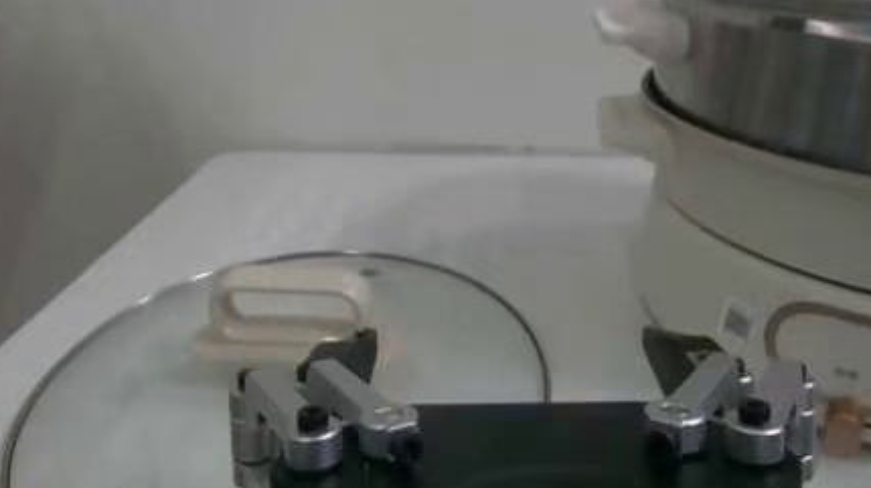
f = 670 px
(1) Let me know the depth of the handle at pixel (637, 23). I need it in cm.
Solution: 36.1 centimetres
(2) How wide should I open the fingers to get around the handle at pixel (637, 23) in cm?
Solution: 4.7 centimetres
